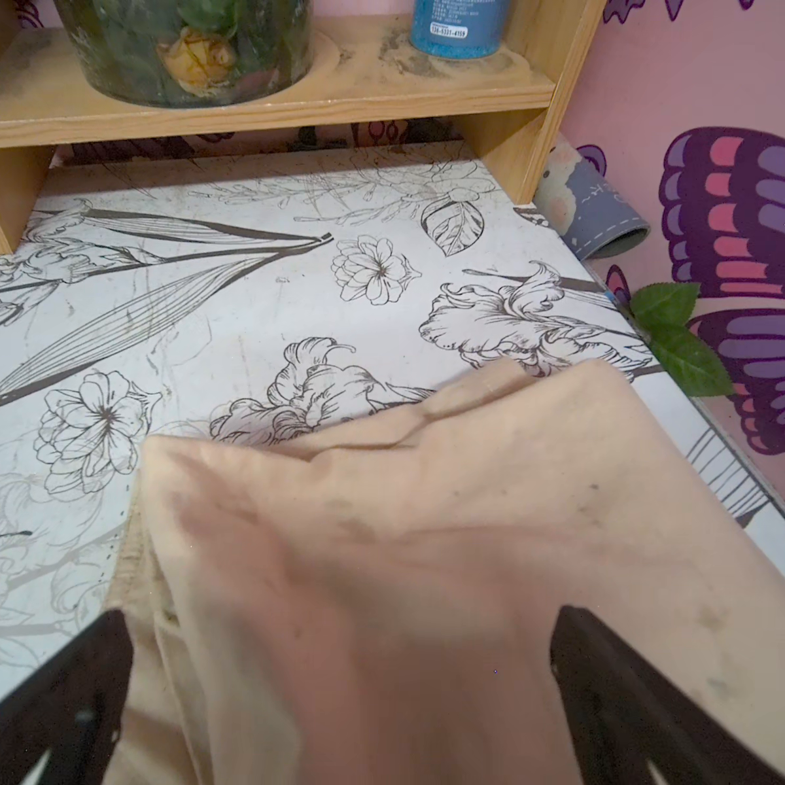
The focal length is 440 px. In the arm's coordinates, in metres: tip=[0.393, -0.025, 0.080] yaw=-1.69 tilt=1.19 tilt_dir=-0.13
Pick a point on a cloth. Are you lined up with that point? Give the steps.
Cloth: pixel (542, 502)
Spot straight below the gripper: (340, 695)
Gap right in the image ≈ 0.076 m
Gap up in the image ≈ 0.055 m
Image right, in the arm's axes = (cos(yaw), sin(yaw)) = (cos(-1.69), sin(-1.69)) = (-0.119, -0.993)
Image up, in the arm's axes = (-sin(yaw), cos(yaw)) = (0.993, -0.119)
Move = gap right × image right + gap up × image up = 0.076 × (-0.119, -0.993) + 0.055 × (0.993, -0.119) = (0.046, -0.082) m
New position = tip + move = (0.393, -0.025) + (0.046, -0.082) = (0.439, -0.107) m
Distance to move = √(0.046² + (-0.082)²) = 0.094 m
Lined up (within 0.02 m)? 0.094 ≥ 0.02, so no
